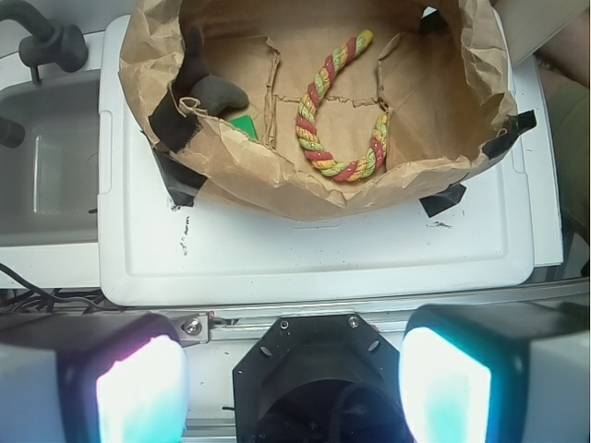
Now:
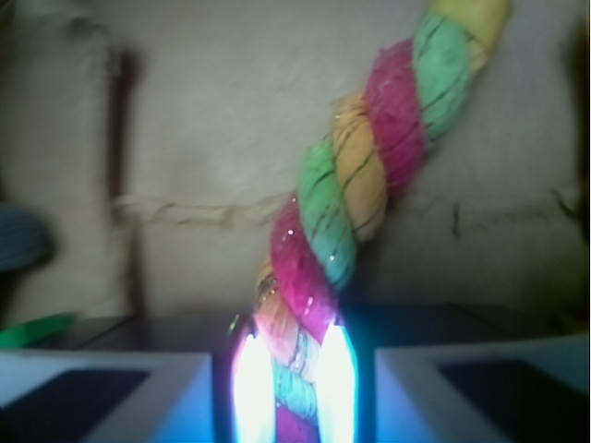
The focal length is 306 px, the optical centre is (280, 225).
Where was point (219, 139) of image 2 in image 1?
[301, 66]
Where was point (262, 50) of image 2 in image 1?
[314, 45]
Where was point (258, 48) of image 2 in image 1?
[313, 45]
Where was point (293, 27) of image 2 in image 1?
[322, 41]
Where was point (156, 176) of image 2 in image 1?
[281, 73]
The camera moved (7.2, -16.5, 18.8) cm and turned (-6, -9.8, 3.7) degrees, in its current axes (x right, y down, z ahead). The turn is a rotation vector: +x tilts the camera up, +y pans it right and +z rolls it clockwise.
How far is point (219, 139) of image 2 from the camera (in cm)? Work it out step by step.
In image 1: (301, 66)
Lens distortion: small
Without the rotation = (301, 66) rotated by (6, 9.8, -3.7) degrees = (345, 15)
Parallax in x = 345 - 219 = 126 px
Pixels from centre = 345 - 280 = 65 px
Depth = (focal length · move right - pixels from centre · move ahead) / parallax = (306 · 7.2 - 65 · 18.8) / 126 = (2203.2 - 1222) / 126 = 981.2 / 126 = 7.8 cm
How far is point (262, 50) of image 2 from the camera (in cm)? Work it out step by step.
In image 1: (314, 45)
Lens distortion: small
Without the rotation = (314, 45) rotated by (6, 9.8, -3.7) degrees = (359, -12)
Parallax in x = 359 - 262 = 97 px
Pixels from centre = 359 - 280 = 79 px
Depth = (focal length · move right - pixels from centre · move ahead) / parallax = (306 · 7.2 - 79 · 18.8) / 97 = (2203.2 - 1485.2) / 97 = 718 / 97 = 7.4 cm
